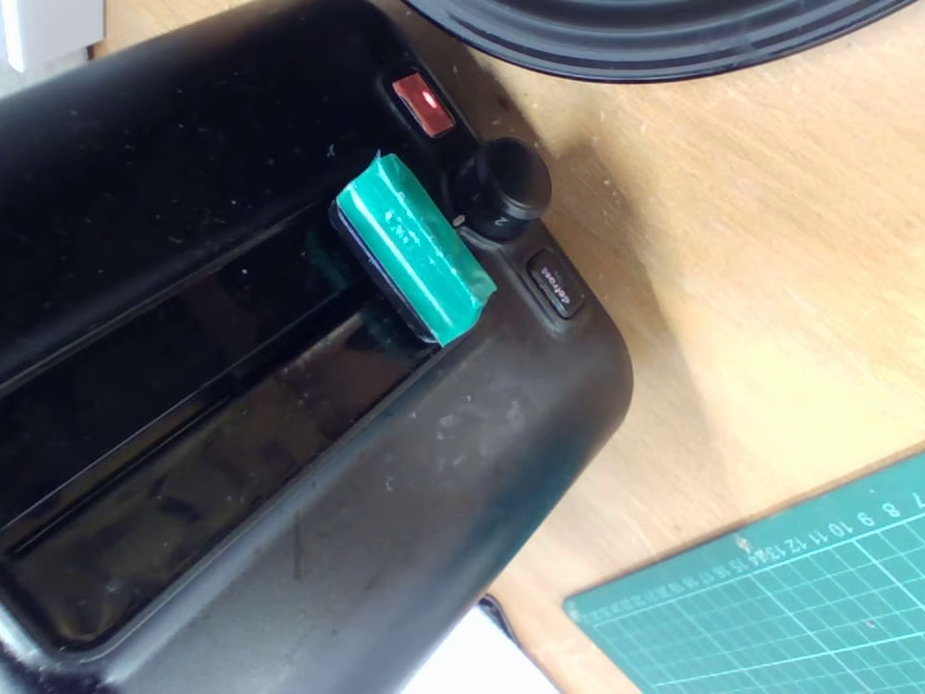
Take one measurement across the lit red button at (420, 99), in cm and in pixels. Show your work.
Physical span ≈ 2.0 cm
Opposite edges: (403, 77), (445, 132)
Span in pixels = √((445 − 403)² + (132 − 77)²) = 69 px
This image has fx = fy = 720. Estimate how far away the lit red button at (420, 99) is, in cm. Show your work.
Distance from the camera = focal length × physical span / span in pixels = 720 × 2.0 / 69 = 20.9 cm
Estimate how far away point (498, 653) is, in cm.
43.4
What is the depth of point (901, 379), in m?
0.198
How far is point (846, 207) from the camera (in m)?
0.185
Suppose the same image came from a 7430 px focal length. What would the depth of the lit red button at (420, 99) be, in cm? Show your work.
Distance from the camera = focal length × physical span / span in pixels = 7430 × 2.0 / 69 = 215.4 cm
